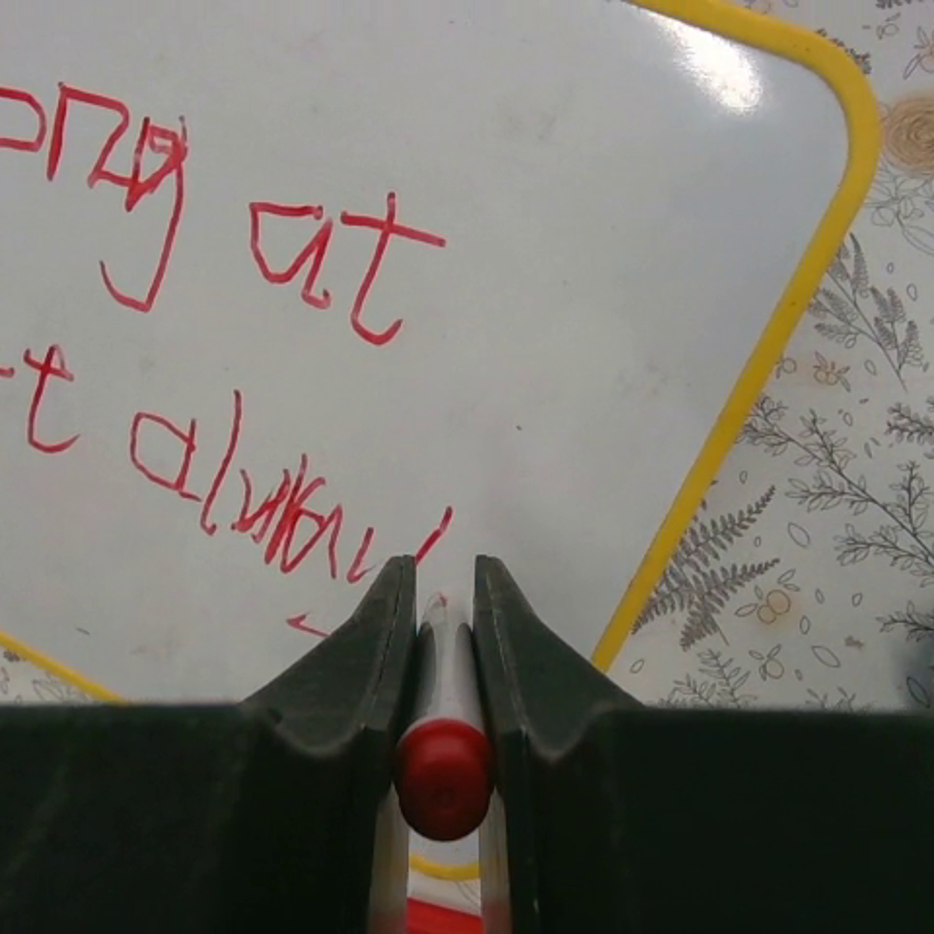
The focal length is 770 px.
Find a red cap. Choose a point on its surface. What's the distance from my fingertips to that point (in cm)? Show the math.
Where the fingertips would meet: pixel (448, 574), depth ≈ 14.9 cm
Red cap: pixel (444, 783), depth ≈ 7.7 cm
Forward = object depth − fingertip depth = 7.7 − 14.9 = -7.2 cm
Right of the fingertips ≈ 0.0 cm
Down from the fingertips ≈ 1.2 cm
Total distance = √(forward² + right² + down²) = √((-7.2)² + 0.0² + 1.2²) = 7.3 cm
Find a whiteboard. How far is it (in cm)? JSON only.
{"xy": [236, 302], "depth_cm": 21.7}
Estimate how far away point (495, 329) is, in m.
0.197
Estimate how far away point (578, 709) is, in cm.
8.0
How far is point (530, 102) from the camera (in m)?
0.177
